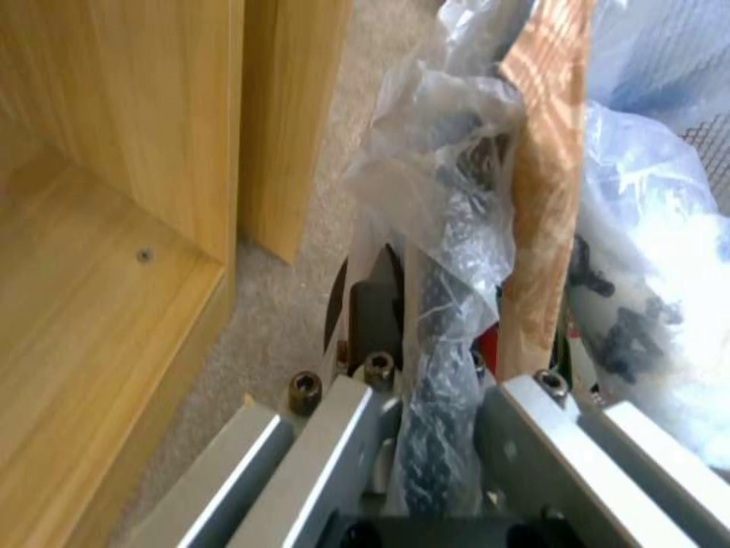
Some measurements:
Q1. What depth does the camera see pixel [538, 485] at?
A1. 8.1cm

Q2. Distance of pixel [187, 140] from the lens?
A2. 29.9cm

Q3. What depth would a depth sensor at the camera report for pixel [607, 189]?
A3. 17.1cm

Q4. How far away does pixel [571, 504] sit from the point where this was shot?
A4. 7.1cm

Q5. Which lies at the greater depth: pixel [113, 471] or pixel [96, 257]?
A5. pixel [96, 257]

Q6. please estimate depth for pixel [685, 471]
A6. 7.1cm

